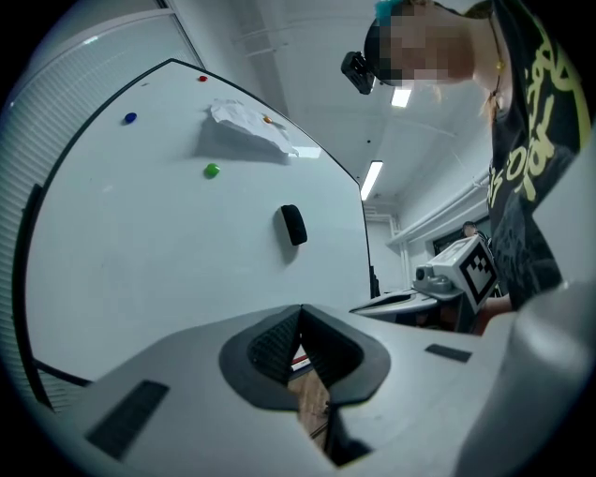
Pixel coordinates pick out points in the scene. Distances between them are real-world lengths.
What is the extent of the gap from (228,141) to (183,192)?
17.3 centimetres

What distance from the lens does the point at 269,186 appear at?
33.7 centimetres

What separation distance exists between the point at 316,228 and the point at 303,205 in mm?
79

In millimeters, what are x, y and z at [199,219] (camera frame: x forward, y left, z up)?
(215, 172, 32)

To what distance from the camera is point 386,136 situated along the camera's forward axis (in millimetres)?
1731

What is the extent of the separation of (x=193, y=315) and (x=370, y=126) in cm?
270.7

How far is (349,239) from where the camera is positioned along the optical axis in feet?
1.840

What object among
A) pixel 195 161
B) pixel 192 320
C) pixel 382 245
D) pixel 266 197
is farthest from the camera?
pixel 382 245

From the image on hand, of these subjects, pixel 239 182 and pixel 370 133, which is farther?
pixel 370 133

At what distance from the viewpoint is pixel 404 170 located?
7.526 feet

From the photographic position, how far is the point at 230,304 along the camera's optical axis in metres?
0.224

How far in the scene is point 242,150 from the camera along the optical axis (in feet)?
0.985

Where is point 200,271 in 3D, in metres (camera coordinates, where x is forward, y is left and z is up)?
(0.202, 0.160, -0.054)

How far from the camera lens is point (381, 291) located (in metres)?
2.935

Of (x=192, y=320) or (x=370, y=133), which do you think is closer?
(x=192, y=320)

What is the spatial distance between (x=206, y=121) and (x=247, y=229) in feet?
0.938

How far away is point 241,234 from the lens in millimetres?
266

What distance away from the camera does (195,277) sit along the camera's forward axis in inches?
7.66

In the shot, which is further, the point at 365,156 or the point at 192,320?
the point at 365,156

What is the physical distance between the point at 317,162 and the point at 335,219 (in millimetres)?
243

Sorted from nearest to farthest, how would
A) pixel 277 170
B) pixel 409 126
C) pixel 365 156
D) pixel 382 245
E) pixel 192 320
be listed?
pixel 192 320
pixel 277 170
pixel 409 126
pixel 365 156
pixel 382 245

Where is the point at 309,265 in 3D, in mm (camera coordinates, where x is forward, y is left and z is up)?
(377, -32, -74)

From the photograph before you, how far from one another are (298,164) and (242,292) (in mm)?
411
